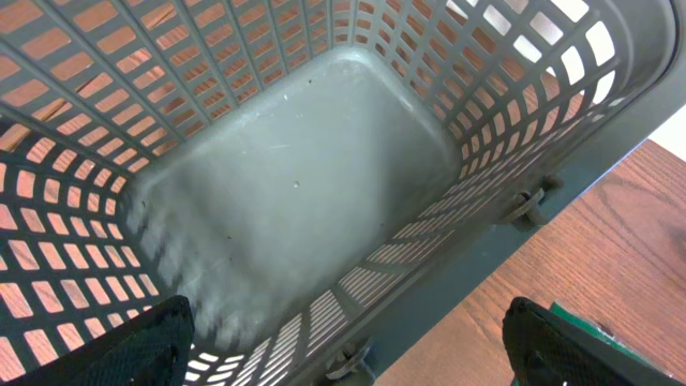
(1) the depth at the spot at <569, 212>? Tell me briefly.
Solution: Estimated at 17.2 inches.
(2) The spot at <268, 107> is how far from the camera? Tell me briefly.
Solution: It's 16.5 inches away.
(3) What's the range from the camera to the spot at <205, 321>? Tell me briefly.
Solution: Its depth is about 14.5 inches.
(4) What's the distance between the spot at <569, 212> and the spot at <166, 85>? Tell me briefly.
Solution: Looks like 19.0 inches.
